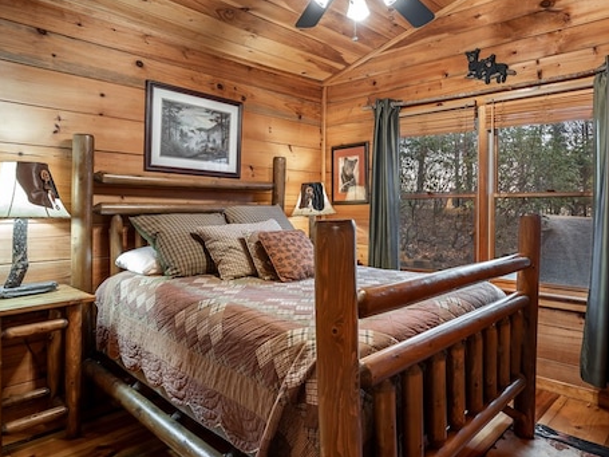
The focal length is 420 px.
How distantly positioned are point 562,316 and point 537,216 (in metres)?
1.00

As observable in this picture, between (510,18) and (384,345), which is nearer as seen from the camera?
(384,345)

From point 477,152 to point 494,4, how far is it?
104 centimetres

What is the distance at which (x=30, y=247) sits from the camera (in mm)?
2568

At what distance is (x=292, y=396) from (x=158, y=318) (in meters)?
0.96

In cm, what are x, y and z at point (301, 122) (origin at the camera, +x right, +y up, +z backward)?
(-1, 98, -387)

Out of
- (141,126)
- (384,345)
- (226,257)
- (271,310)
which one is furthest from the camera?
(141,126)

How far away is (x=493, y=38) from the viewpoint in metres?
2.81

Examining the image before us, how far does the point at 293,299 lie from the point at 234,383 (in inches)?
18.1

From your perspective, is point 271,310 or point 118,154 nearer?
point 271,310

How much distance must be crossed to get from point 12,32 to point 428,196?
2.84 m

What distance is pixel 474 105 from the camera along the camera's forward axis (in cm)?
295

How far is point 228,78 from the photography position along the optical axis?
3.33 m

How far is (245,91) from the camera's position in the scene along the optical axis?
344cm

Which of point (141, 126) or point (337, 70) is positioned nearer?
point (141, 126)

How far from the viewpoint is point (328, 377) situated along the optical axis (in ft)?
3.57

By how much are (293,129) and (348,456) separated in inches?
122

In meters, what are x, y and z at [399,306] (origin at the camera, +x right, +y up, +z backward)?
(0.28, -0.23, -1.21)

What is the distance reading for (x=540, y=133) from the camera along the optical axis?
2680 millimetres

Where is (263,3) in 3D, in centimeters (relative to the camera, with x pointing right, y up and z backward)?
(-27, 151, -281)

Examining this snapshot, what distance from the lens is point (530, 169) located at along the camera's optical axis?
274 cm

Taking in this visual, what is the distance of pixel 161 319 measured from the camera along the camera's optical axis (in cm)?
193

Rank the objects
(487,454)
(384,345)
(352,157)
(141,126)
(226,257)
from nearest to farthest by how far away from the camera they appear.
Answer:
(384,345) → (487,454) → (226,257) → (141,126) → (352,157)
